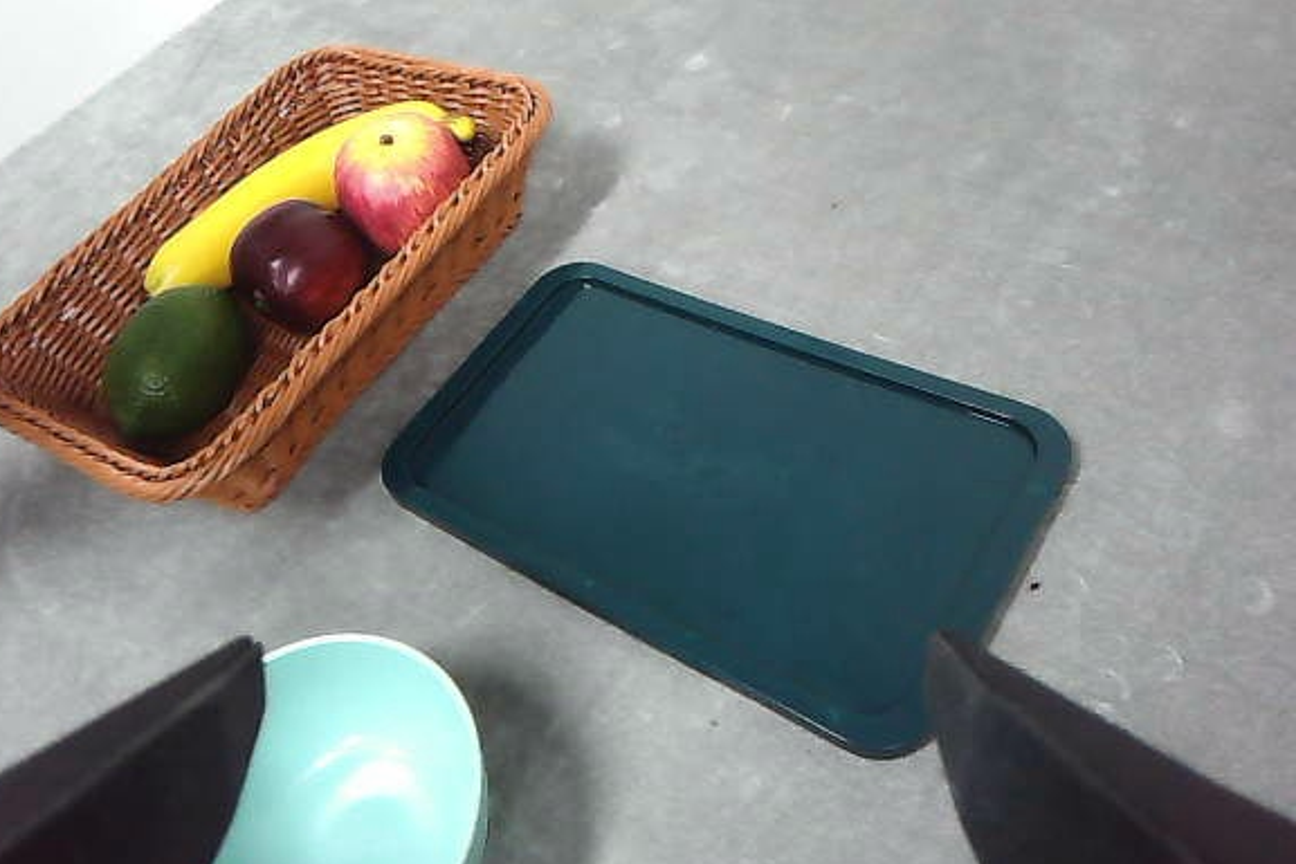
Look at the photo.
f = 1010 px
Prompt: Please work out how wide the avocado is. Measure in centimetres.
Response: around 8.2 cm

Prompt: check: width of the red apple < 3 cm?
Response: no

Prompt: The wicker basket and the dark teal tray: which of them is farther from the lens?
Response: the wicker basket

Prompt: Please determine how far apart the wicker basket at (x=64, y=391) and the avocado at (x=171, y=360) are. Measure in centimetres.
Response: around 9.0 cm

